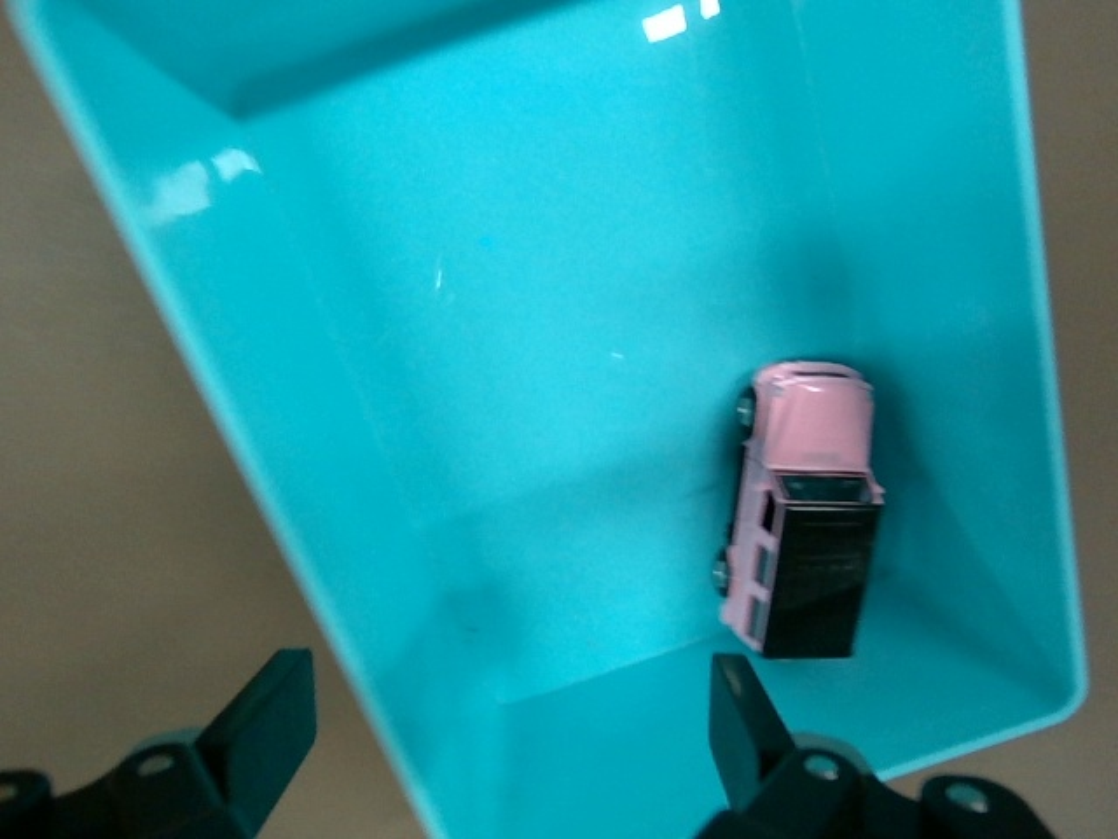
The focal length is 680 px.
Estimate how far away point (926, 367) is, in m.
0.244
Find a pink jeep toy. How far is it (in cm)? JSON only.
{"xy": [802, 509], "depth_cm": 24.4}
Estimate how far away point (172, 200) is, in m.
0.178
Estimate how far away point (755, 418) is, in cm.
27.4
